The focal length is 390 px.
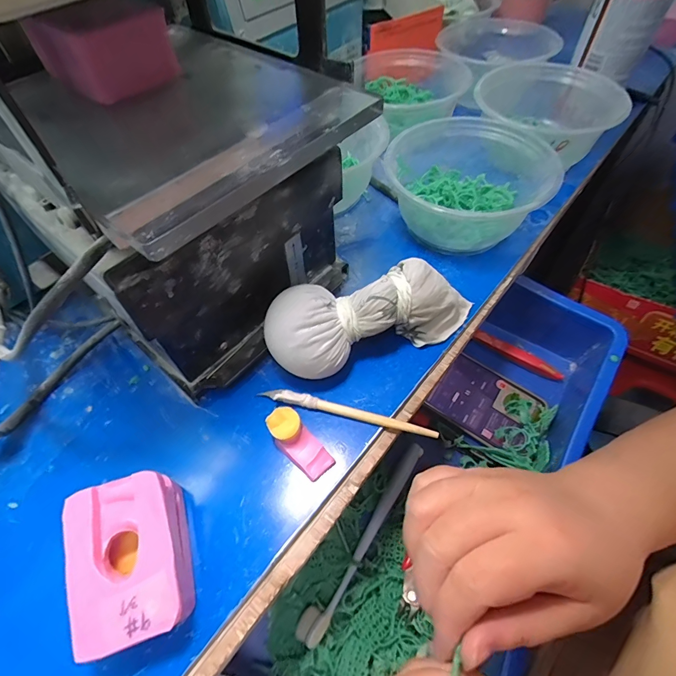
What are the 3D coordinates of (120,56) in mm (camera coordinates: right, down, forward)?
(-103, -133, 182)

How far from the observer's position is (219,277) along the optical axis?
22.1 centimetres

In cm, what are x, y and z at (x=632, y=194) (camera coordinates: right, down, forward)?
(53.8, -26.2, 70.6)

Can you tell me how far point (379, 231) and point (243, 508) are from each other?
0.257 metres

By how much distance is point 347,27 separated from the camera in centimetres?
40.0

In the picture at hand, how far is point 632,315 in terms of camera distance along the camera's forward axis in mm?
554

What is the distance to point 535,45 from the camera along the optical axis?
0.456 meters

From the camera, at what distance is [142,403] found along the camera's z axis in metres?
0.267

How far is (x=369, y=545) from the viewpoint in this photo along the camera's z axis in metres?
0.333

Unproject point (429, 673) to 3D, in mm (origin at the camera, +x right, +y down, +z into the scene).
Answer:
(37, 137, 158)

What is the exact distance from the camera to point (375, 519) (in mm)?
343

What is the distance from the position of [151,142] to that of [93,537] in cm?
18.5

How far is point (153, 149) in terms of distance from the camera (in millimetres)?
163

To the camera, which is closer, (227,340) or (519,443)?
(227,340)

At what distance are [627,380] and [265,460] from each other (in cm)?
64.5

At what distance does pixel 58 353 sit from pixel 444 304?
28.9cm

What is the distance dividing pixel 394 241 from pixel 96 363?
26.3 cm

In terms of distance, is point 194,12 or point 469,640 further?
point 194,12

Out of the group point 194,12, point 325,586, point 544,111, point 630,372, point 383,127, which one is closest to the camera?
point 194,12

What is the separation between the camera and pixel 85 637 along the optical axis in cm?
17.0

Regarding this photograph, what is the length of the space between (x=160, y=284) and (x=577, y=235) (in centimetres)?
90.5

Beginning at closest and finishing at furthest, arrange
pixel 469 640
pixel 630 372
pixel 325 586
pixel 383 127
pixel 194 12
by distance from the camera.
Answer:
1. pixel 469 640
2. pixel 194 12
3. pixel 325 586
4. pixel 383 127
5. pixel 630 372

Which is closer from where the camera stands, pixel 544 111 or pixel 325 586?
pixel 325 586
